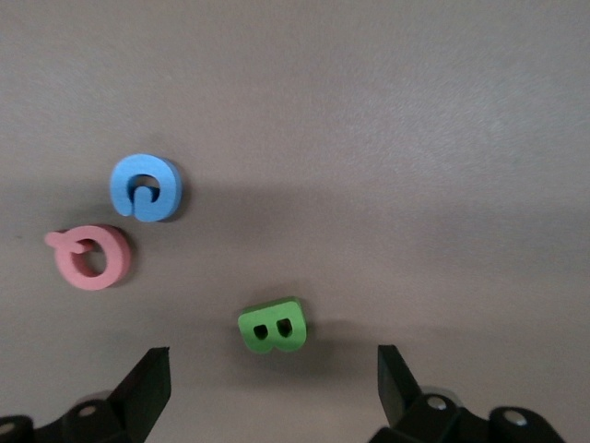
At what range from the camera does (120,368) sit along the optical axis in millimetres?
185

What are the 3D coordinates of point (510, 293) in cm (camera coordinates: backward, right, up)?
(-17.3, 10.4, -3.5)

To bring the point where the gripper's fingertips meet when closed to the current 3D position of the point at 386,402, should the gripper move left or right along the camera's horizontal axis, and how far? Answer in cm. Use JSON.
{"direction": "right", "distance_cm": 4.4}

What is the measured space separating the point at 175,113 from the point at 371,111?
0.296ft

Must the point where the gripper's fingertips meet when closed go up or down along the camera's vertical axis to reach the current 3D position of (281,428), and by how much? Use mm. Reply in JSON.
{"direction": "down", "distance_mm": 49}

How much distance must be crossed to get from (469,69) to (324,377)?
162 mm

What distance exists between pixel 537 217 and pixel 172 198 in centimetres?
17.1

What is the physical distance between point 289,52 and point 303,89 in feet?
0.058

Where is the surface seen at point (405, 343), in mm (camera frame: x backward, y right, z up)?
(-179, 54, -61)

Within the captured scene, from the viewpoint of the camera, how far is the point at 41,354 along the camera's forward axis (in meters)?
0.185

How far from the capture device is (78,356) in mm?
185

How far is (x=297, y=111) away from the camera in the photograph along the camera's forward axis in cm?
16.3

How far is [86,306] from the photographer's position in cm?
18.1

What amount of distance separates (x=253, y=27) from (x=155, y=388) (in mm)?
155

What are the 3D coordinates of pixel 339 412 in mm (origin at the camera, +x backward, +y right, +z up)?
(-185, 22, -99)

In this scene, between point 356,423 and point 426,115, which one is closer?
point 426,115

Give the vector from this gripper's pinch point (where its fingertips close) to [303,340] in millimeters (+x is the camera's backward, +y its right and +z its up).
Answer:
(-8, 14, 3)

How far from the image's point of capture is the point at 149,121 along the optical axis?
0.166 m

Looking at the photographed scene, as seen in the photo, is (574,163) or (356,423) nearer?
(574,163)

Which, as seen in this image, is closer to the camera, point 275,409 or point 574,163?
point 574,163

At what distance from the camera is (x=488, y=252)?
0.170 meters

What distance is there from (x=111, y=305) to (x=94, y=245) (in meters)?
0.032

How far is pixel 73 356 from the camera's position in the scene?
185 millimetres

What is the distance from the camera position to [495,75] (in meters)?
0.158

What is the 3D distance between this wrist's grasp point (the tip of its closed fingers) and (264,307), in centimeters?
2.1
